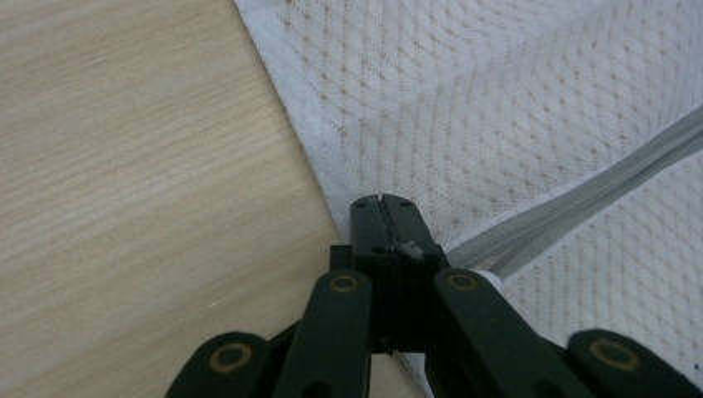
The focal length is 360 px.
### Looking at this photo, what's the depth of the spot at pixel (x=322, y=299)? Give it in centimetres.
6.3 cm

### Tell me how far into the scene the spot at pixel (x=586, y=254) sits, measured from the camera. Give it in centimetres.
13.3 cm

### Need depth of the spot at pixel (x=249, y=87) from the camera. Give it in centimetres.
11.5 cm

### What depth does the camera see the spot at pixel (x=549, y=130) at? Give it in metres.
0.133 m

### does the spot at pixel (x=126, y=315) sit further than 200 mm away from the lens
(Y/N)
N

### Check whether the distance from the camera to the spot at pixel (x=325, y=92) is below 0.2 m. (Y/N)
Y

